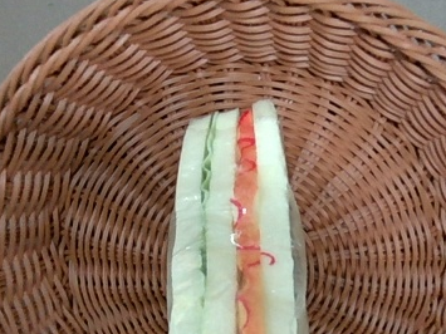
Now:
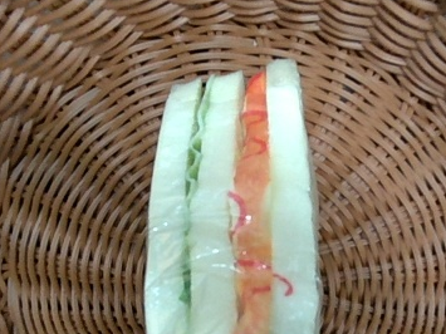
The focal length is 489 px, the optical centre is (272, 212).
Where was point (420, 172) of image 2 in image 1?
[388, 175]
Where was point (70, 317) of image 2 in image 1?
[118, 290]
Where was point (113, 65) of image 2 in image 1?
[150, 95]
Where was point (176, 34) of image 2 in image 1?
[199, 71]
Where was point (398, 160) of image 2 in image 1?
[371, 166]
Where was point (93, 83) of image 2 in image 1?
[135, 109]
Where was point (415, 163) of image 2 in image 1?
[384, 169]
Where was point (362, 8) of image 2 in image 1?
[339, 53]
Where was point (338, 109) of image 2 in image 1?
[324, 128]
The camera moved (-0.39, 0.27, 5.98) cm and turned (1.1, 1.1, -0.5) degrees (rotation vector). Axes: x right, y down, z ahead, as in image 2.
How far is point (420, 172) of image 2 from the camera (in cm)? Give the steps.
Same point in image 1: (388, 175)
Lens distortion: small
With the camera's turn undone = (388, 175) rotated by (-1.1, -1.1, 0.5) degrees = (378, 186)
Disparity in x = 378 - 420 = -42 px
Pixels from centre = 378 - 272 = 106 px
Depth = (focal length * move right - pixels from centre * move ahead) / disparity = (489 * (-0.39) - 106 * 5.98) / (-42) = (-190.71 - 633.88) / (-42) = -824.59 / (-42) = 19.6 cm
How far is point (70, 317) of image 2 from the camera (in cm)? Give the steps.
Same point in image 1: (118, 290)
Lens distortion: small
With the camera's turn undone = (118, 290) rotated by (-1.1, -1.1, 0.5) degrees = (106, 299)
Disparity in x = 106 - 70 = 36 px
Pixels from centre = 106 - 272 = -166 px
Depth = (focal length * move right - pixels from centre * move ahead) / disparity = (489 * (-0.39) - (-166) * 5.98) / 36 = (-190.71 - (-992.68)) / 36 = 801.97 / 36 = 22.3 cm
